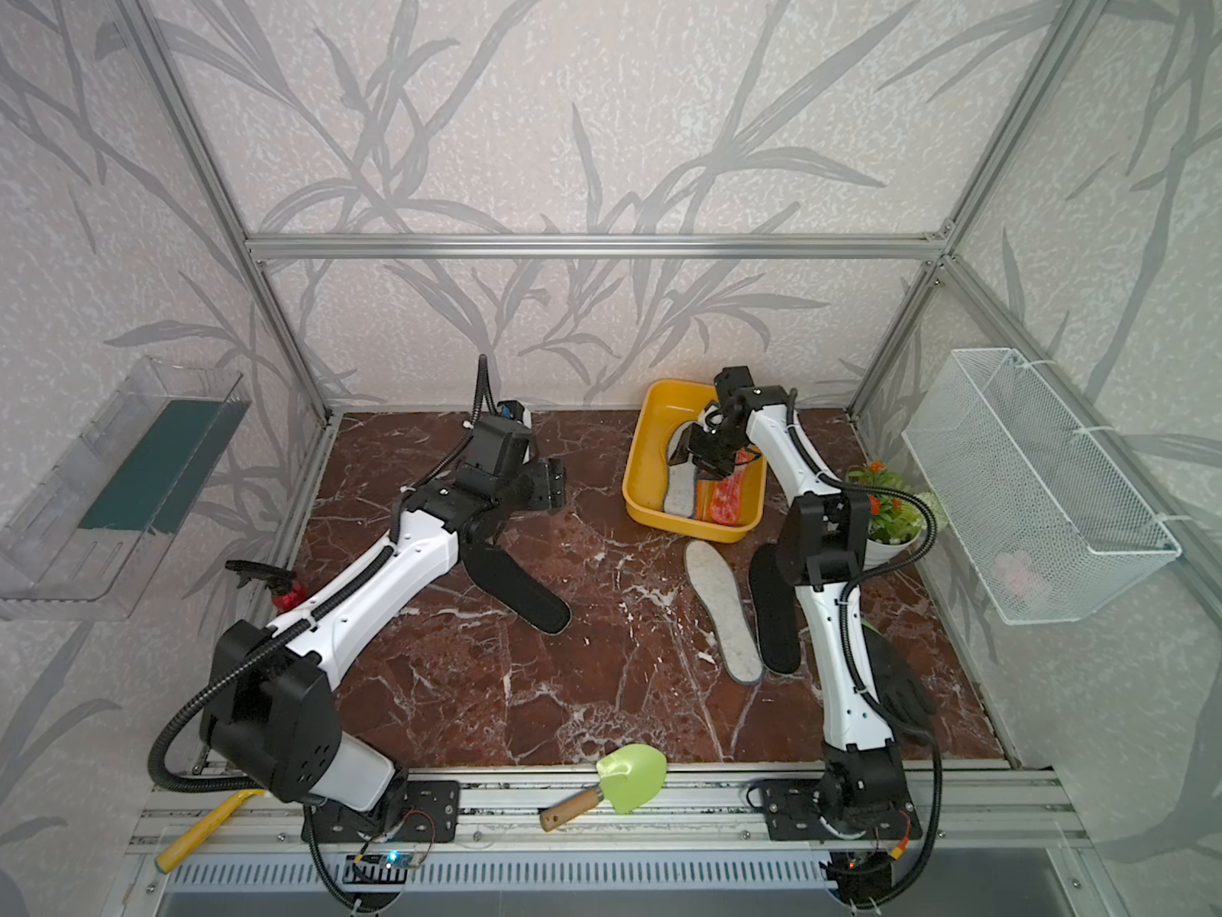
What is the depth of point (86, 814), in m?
0.674
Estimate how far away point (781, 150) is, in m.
0.862
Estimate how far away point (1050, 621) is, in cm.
71.4
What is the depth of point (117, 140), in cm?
71.5
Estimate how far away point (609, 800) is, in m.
0.758
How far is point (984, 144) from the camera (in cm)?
85.4
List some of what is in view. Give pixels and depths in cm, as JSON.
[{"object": "green circuit board", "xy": [391, 858], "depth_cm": 71.7}, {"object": "green garden trowel", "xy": [632, 777], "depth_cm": 77.7}, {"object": "white wire basket", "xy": [1066, 539], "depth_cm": 61.8}, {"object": "red spray bottle", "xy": [247, 571], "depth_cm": 80.1}]
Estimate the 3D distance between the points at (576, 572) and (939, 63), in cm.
91.9
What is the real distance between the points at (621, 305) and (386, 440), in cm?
55.8
